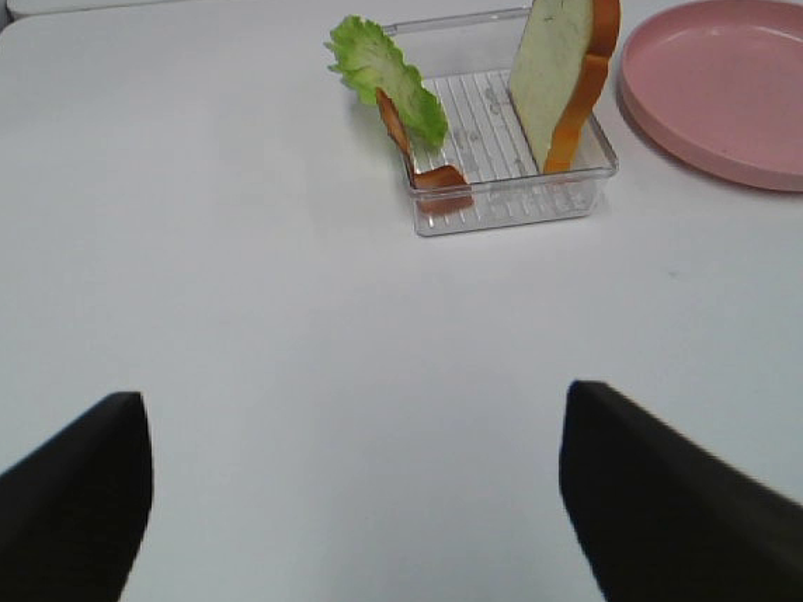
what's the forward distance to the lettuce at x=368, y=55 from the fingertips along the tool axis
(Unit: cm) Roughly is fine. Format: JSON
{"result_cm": 42}

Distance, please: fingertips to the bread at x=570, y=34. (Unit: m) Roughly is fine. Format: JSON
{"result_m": 0.39}

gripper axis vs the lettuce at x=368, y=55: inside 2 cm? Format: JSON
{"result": false}

